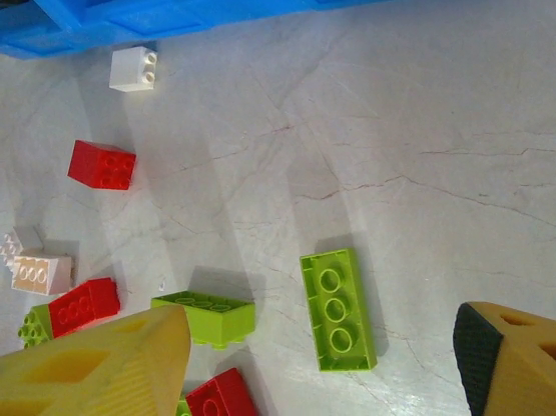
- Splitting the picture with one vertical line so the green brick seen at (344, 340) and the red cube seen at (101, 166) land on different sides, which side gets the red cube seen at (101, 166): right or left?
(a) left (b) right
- a
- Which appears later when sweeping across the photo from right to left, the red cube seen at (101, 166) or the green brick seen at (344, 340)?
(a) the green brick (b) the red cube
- b
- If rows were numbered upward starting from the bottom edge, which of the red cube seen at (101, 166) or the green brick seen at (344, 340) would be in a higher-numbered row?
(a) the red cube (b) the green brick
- a
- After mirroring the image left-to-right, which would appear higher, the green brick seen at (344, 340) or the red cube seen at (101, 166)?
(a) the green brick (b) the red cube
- b
